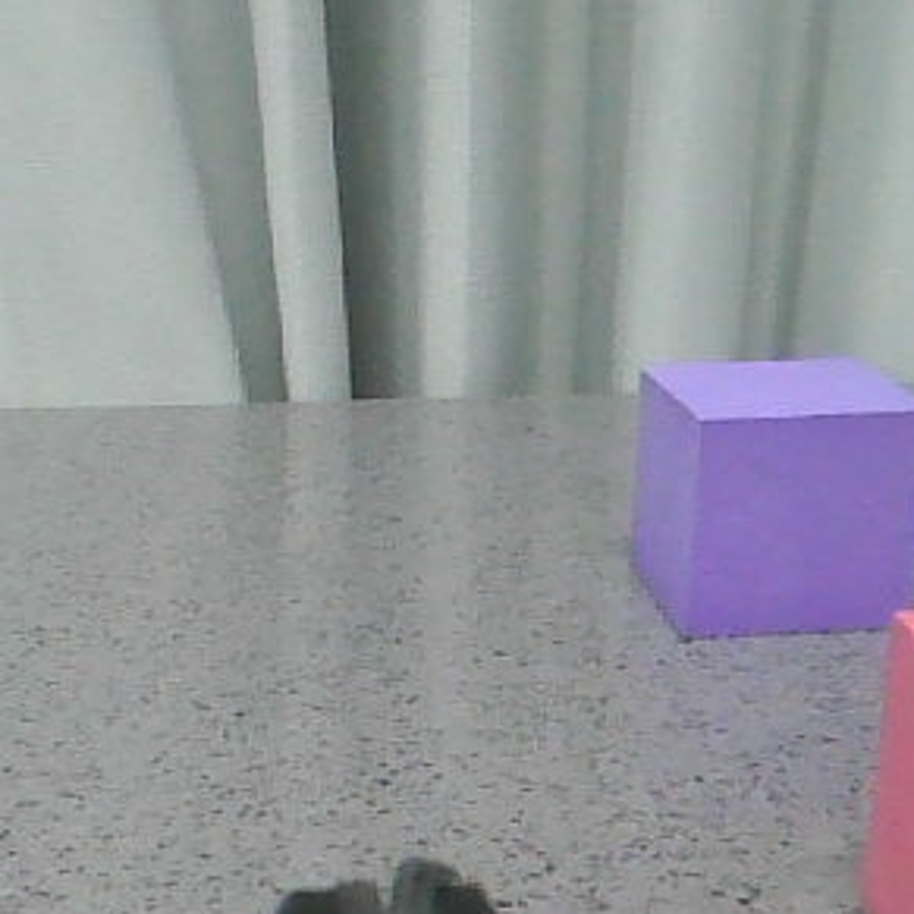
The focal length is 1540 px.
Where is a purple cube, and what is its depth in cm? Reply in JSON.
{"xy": [777, 466], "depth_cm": 38.6}
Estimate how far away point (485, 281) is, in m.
0.64
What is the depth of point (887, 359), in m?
0.67
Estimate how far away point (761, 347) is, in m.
0.67
